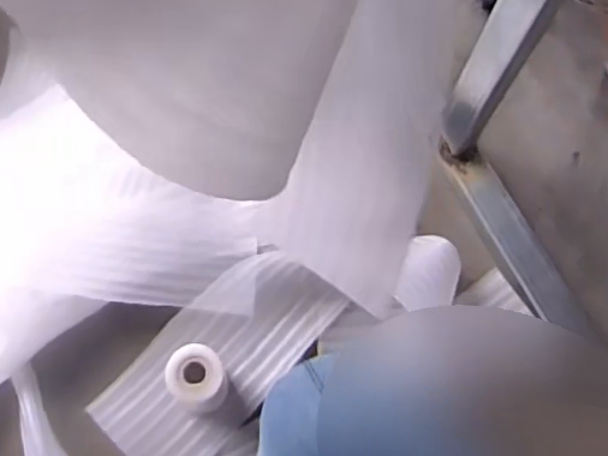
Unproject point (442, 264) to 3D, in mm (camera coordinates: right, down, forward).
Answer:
(160, 42, 830)

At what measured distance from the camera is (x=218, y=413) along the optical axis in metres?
0.820

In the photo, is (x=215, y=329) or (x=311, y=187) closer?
(x=311, y=187)

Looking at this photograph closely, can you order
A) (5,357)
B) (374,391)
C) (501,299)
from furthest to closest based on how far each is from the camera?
1. (501,299)
2. (5,357)
3. (374,391)

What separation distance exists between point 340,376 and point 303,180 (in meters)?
0.149

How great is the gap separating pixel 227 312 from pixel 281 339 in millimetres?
73

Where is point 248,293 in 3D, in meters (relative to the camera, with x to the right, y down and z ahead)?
(-0.068, 0.079, 0.854)

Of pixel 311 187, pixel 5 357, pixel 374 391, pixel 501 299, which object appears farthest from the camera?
pixel 501 299

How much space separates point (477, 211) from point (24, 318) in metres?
0.561

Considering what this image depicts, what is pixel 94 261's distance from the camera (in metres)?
0.824

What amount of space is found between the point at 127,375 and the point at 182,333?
3.11 inches

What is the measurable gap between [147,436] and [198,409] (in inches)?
2.51

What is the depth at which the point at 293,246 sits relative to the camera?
0.571m

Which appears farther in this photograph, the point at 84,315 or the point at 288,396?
the point at 84,315

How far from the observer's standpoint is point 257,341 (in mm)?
863

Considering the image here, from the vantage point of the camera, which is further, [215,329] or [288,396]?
[215,329]

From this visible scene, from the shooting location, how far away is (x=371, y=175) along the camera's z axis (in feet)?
1.669

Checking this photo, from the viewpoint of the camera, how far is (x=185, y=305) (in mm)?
851

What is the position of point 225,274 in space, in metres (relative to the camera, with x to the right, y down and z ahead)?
(-0.094, 0.055, 0.845)

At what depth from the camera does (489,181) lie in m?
0.924

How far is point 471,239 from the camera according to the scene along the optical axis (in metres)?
0.902

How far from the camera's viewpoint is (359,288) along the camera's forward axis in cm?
53.9

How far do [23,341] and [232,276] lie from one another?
0.810ft
